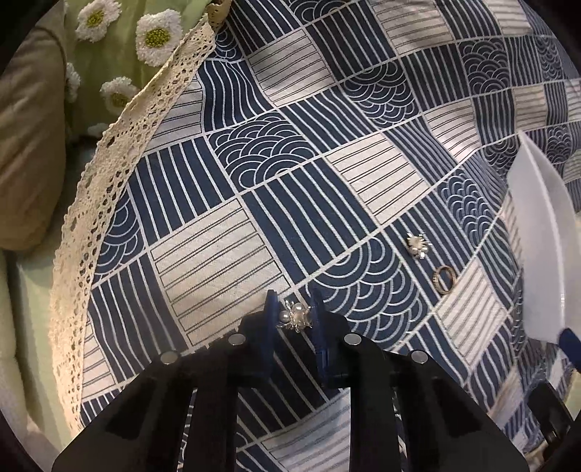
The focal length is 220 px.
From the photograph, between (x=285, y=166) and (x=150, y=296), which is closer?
(x=150, y=296)

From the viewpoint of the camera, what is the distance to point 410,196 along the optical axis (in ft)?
0.541

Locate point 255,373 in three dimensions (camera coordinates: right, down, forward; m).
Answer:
(-0.011, 0.043, 0.064)

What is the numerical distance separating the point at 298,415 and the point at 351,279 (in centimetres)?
9.5

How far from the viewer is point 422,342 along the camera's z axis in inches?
4.97

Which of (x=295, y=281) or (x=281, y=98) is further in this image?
(x=281, y=98)

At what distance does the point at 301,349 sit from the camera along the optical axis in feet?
0.399

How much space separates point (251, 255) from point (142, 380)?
0.323ft

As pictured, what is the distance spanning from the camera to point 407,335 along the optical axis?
0.419 feet

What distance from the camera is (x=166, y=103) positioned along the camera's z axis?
0.413ft

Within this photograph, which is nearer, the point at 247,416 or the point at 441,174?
the point at 247,416

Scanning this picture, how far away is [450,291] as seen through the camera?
5.47 inches

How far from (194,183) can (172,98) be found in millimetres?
72

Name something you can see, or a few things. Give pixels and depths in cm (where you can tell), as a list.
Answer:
- small pearl-and-silver earring (295,316): 12.7 cm
- green daisy cushion (120,47)
- matching pearl earring (418,245): 14.2 cm
- plain gold ring (445,278)
- blue-and-white patterned cloth (326,163): 16.9 cm
- white tray (537,232)

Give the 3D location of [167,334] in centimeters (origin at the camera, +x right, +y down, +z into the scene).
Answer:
(-7.7, 5.8, 11.7)

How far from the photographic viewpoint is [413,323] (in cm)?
13.1

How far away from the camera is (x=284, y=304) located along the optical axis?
130 millimetres
